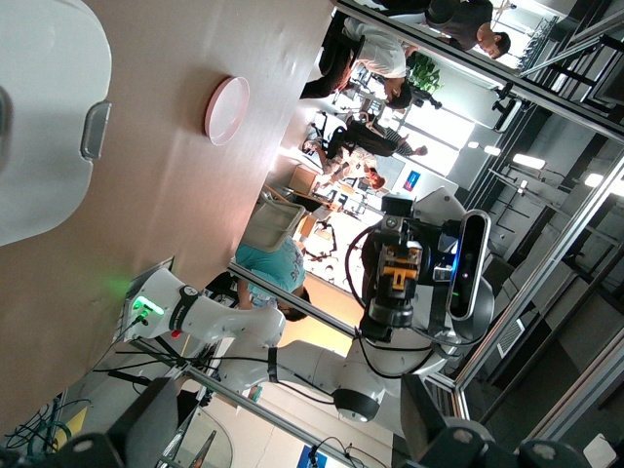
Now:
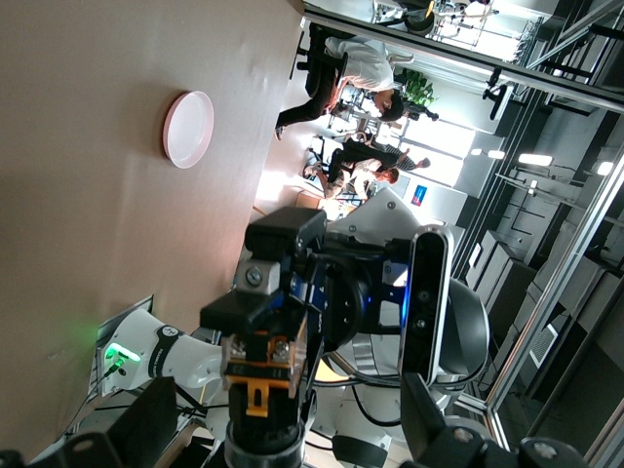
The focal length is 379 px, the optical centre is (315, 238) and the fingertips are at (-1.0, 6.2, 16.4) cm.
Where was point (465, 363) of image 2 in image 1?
[472, 331]
